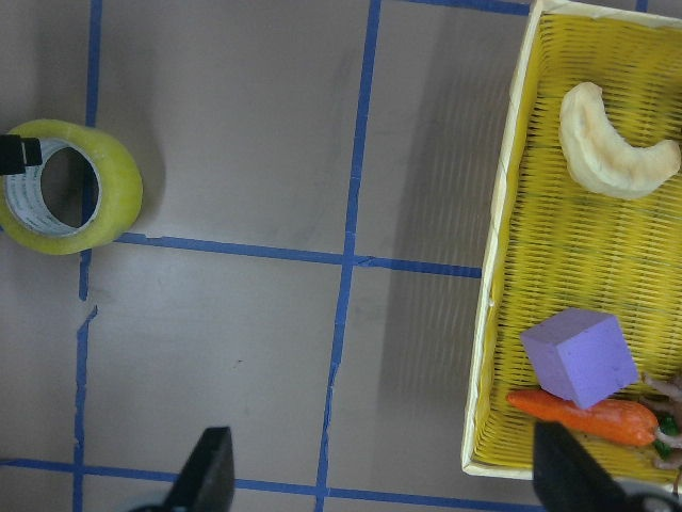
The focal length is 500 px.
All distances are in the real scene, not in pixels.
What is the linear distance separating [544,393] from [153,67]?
0.462 meters

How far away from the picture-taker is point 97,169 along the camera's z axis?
1.314ft

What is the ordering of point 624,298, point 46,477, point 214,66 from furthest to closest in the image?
1. point 46,477
2. point 624,298
3. point 214,66

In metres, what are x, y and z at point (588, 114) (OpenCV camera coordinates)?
(0.202, -0.117, 0.404)

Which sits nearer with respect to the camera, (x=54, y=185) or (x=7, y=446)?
(x=54, y=185)

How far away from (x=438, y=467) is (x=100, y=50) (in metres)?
0.505

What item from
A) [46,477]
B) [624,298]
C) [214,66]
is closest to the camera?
[214,66]

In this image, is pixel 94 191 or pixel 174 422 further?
pixel 174 422

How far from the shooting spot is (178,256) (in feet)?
1.519

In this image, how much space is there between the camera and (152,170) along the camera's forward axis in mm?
452

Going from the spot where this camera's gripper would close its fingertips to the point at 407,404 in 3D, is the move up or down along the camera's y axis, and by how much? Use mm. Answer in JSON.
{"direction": "down", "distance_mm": 87}

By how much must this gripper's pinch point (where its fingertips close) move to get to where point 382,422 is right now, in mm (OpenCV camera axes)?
(27, 105, 328)

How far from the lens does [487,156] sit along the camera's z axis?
45.1 centimetres

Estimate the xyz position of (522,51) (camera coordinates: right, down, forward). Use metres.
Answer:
(0.138, -0.158, 0.378)

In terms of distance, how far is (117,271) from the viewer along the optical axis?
0.466 meters

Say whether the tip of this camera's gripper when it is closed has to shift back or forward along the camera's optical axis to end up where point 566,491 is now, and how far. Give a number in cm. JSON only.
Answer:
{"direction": "back", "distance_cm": 3.6}

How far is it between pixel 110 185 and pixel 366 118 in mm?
225

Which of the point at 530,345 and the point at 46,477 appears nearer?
the point at 530,345

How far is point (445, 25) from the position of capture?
0.433 metres

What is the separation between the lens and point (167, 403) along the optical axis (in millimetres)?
484

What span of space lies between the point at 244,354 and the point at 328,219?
0.505ft

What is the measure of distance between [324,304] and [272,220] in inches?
3.67

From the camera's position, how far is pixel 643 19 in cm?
37.7

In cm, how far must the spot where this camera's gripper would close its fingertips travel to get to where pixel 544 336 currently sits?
31.4

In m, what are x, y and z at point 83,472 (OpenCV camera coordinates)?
(-0.260, 0.215, 0.494)

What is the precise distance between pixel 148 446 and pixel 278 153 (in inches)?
12.43

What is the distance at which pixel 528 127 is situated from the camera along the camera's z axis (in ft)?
1.442
